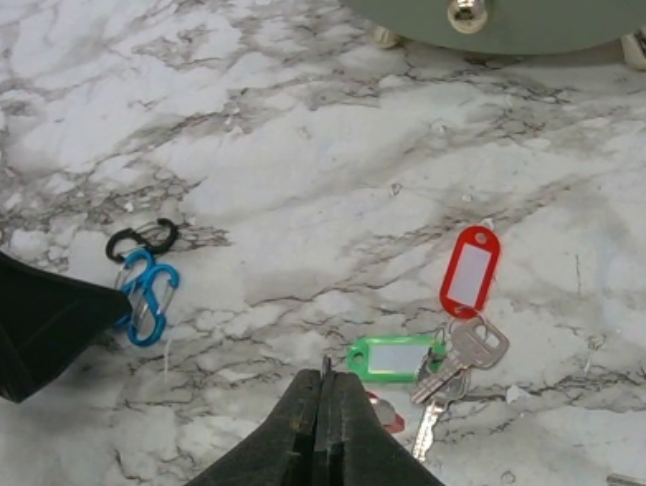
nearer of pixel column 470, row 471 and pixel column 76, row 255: Pixel column 470, row 471.
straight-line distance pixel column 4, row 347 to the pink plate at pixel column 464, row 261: Not in the image.
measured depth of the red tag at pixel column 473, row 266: 12.4 inches.
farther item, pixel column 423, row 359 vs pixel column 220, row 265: Pixel column 220, row 265.
